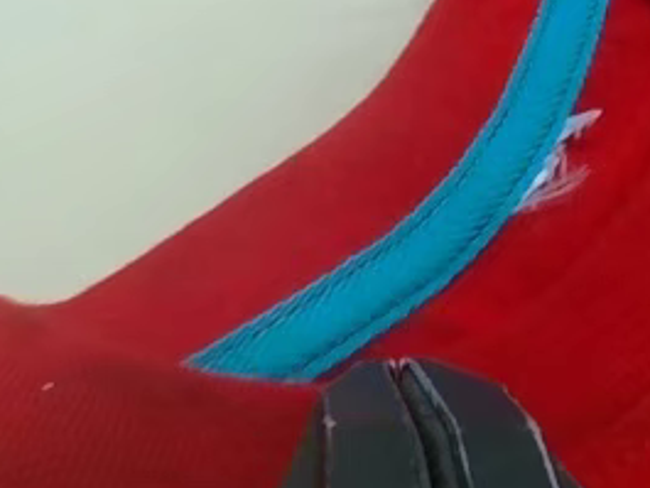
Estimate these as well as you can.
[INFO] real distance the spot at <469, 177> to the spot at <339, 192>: 18 millimeters
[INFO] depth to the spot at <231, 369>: 109 millimeters
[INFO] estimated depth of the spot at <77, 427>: 99 millimeters
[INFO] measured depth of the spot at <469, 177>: 132 millimeters
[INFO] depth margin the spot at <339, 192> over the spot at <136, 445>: 37 millimeters
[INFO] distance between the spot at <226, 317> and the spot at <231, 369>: 11 millimeters
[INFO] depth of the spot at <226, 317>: 119 millimeters
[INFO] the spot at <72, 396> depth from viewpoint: 102 millimeters
